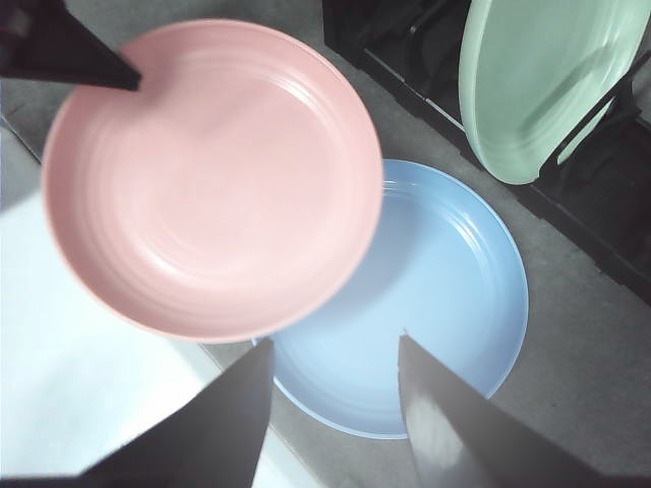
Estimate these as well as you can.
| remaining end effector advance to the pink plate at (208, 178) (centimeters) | 17.0 |
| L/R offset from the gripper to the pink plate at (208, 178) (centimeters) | left: 7.7 |
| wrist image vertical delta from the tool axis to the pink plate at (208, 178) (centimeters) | up: 0.8 |
